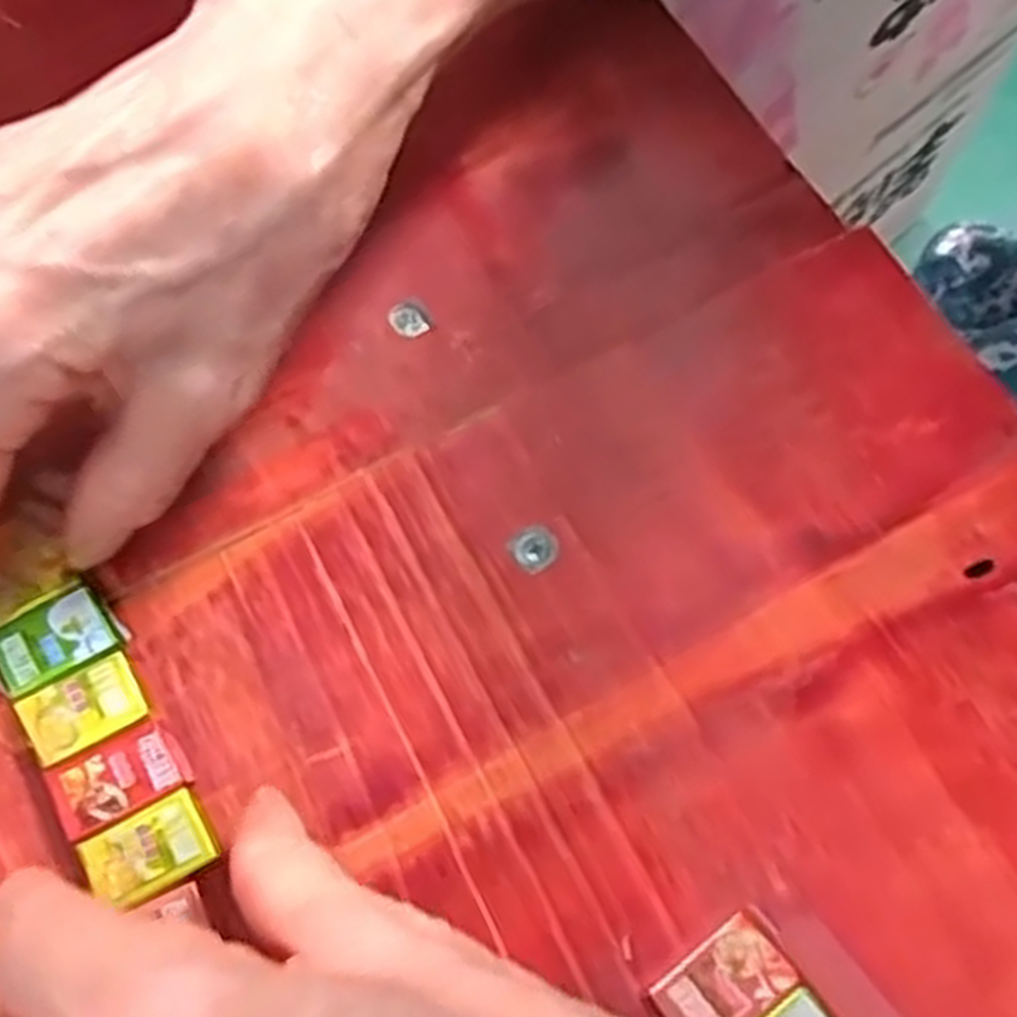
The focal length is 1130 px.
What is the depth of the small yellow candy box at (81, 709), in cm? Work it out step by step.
Edges: (27, 737), (139, 682)
True size ≈ 2.7 cm
Size in the image = √((139 − 27)² + (737 − 682)²) = 125 px
Distance from the camera = focal length × true size ÷ size in the image = 1130 × 2.7 ÷ 125 = 24.4 cm
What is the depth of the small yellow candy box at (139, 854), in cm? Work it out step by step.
Edges: (88, 884), (207, 819)
True size ≈ 2.8 cm
Size in the image = √((207 − 88)² + (884 − 819)²) = 136 px
Distance from the camera = focal length × true size ÷ size in the image = 1130 × 2.8 ÷ 136 = 23.3 cm
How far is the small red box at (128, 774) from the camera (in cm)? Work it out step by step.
Edges: (55, 809), (181, 748)
True size ≈ 3.0 cm
Size in the image = √((181 − 55)² + (809 − 748)²) = 140 px
Distance from the camera = focal length × true size ÷ size in the image = 1130 × 3.0 ÷ 140 = 24.2 cm
